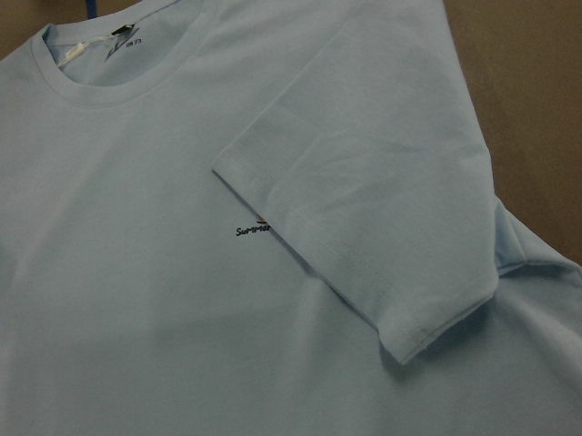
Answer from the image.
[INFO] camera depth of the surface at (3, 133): 362 millimeters
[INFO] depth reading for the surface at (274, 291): 247 millimeters
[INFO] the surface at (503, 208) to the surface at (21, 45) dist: 430 millimeters
